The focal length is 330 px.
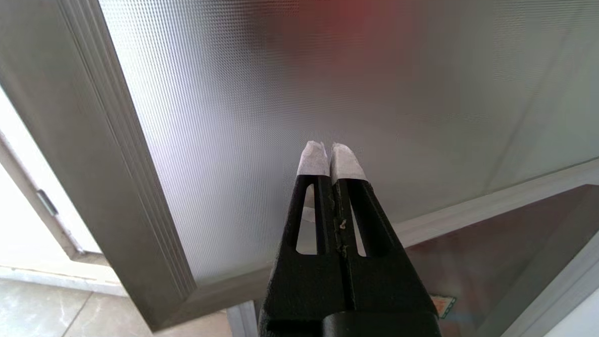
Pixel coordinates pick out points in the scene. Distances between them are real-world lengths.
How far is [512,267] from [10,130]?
44.88 inches

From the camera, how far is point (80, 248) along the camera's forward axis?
1133 mm

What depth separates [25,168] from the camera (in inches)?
35.34

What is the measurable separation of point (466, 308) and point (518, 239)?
21.8 cm

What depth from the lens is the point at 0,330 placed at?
1.120m

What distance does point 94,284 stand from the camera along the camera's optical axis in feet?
3.934

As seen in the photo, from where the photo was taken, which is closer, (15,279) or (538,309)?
(538,309)

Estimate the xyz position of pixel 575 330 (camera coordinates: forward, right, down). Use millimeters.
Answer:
(568, 484, 284)

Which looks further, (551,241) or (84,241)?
(84,241)

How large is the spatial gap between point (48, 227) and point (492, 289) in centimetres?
122.3

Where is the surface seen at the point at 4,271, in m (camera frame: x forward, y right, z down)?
(1.222, -1.112, 0.386)

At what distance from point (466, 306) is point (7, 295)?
1.536 meters

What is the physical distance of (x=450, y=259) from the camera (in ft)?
1.821

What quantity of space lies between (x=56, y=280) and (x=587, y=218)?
1.552m

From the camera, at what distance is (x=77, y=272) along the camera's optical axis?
3.851ft

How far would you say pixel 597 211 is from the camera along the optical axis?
1.410 ft

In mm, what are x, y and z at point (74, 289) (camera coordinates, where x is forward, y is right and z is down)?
(1228, -854, 460)

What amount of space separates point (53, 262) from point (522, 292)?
1.404 metres

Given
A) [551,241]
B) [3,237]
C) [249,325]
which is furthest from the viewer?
[3,237]

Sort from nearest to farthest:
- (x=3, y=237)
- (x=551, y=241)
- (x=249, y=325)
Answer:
(x=551, y=241)
(x=249, y=325)
(x=3, y=237)

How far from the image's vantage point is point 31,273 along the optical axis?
120.4cm

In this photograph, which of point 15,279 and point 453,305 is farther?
point 15,279

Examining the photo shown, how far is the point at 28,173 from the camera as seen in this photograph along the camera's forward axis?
0.912 m
